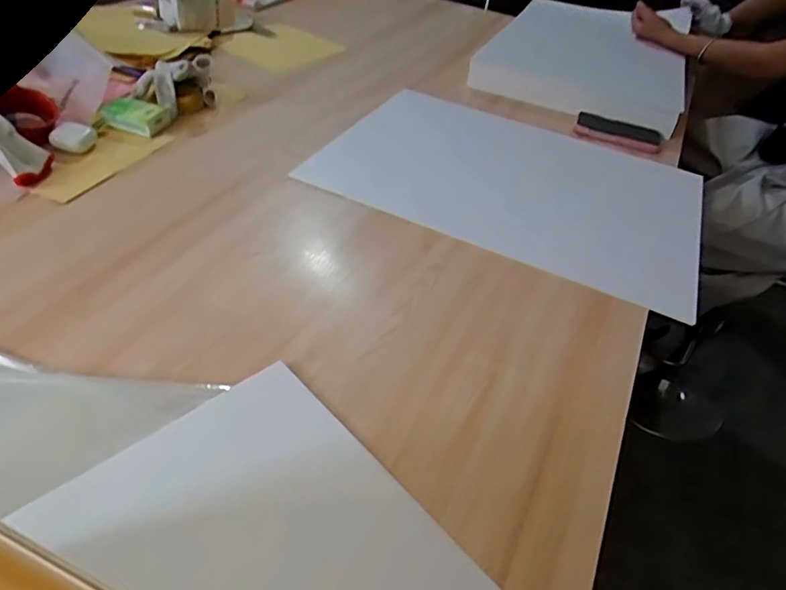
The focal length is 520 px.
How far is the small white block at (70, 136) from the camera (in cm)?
71.9
